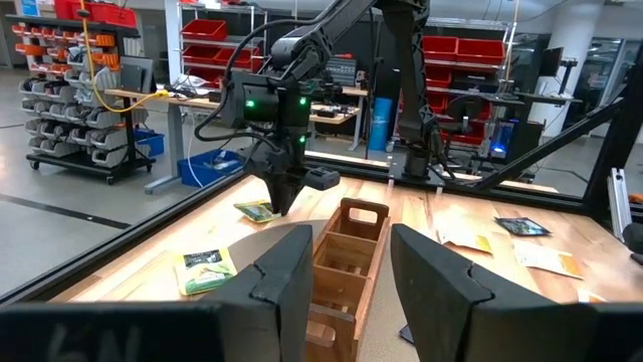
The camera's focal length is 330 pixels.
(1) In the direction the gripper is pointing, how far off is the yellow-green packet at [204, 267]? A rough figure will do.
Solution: 23 cm
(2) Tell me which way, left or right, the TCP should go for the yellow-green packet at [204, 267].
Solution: Left
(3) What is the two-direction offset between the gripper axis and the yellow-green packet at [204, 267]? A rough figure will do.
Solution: Left: 15 cm; down: 17 cm
